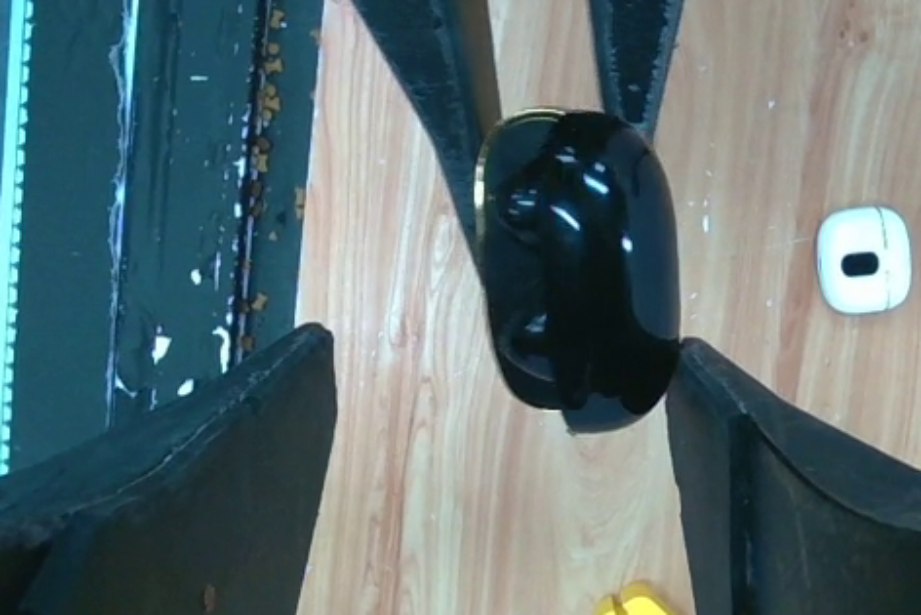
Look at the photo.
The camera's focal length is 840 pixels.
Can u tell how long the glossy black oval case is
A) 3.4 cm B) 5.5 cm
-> B)
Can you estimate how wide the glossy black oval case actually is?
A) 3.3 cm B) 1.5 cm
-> A)
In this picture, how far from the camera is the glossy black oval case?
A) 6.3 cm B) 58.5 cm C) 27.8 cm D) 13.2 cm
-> D)
